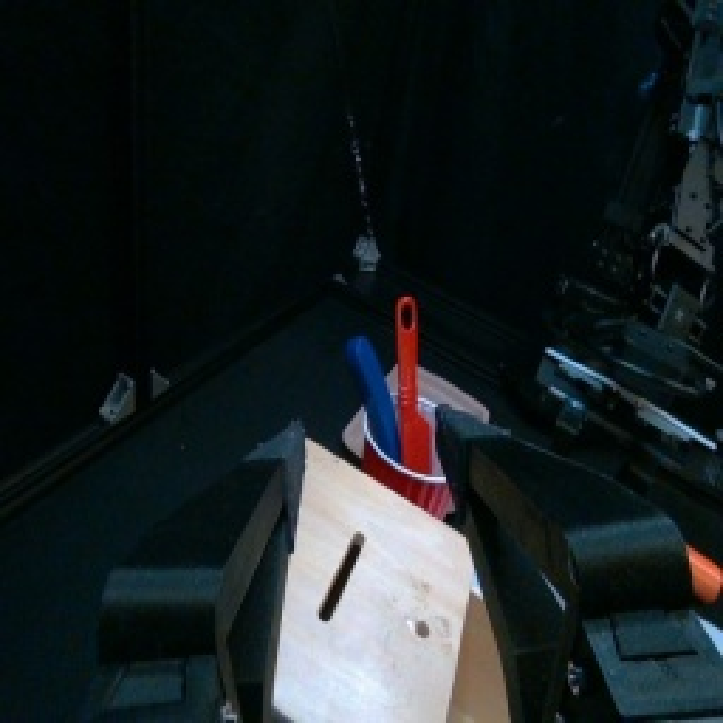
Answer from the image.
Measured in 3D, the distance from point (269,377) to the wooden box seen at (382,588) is 14.5 inches.
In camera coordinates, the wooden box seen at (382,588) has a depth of 10.9 inches.
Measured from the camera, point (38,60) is 13.0 inches away.
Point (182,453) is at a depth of 18.9 inches.
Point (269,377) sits 23.9 inches from the camera.
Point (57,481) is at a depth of 16.4 inches.
